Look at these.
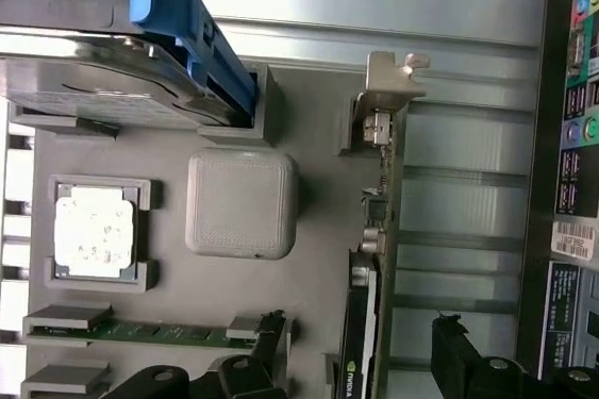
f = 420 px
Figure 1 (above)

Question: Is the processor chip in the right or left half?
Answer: left

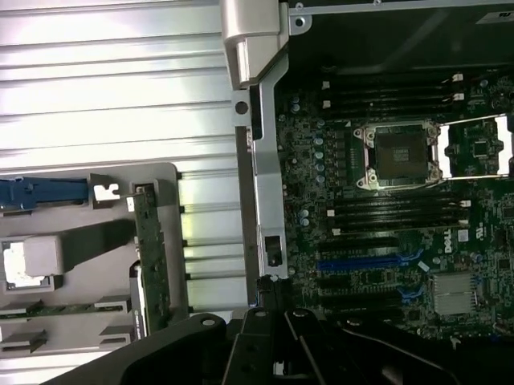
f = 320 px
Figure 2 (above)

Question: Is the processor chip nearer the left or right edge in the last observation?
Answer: right

